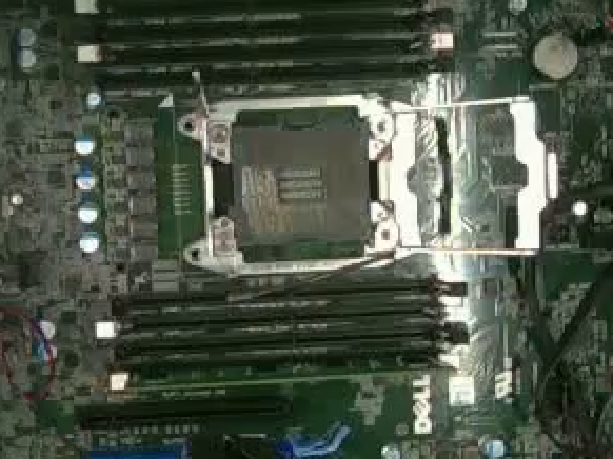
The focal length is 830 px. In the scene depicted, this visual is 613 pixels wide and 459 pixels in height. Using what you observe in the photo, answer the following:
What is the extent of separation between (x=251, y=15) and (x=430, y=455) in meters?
0.208

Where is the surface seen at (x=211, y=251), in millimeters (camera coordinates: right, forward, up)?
(-41, 355, -9)

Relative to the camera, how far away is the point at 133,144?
0.347 m

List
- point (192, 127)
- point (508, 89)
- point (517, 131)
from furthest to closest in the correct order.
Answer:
1. point (508, 89)
2. point (192, 127)
3. point (517, 131)

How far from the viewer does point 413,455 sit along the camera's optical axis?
1.241 ft

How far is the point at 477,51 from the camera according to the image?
37.2 centimetres

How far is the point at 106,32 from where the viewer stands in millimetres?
337

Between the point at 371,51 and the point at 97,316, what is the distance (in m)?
0.164

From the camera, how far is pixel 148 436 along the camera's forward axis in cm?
35.7

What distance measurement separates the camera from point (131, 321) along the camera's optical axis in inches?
13.75

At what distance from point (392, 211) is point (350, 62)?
67 millimetres

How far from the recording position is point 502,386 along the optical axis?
1.255 ft

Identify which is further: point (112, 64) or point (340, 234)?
point (340, 234)

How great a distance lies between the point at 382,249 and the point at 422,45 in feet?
0.292

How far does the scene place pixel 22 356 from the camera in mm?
347

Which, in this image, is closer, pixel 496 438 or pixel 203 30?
pixel 203 30

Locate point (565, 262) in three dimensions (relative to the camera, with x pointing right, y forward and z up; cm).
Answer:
(11.3, 38.5, -1.4)

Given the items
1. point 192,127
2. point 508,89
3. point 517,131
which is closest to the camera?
point 517,131

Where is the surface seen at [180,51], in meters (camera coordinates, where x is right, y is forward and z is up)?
(-0.054, 0.348, 0.076)

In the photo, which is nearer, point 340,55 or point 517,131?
point 517,131

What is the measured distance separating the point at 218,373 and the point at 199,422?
0.023m

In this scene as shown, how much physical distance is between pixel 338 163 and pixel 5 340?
6.39 inches

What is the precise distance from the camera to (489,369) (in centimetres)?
38.1
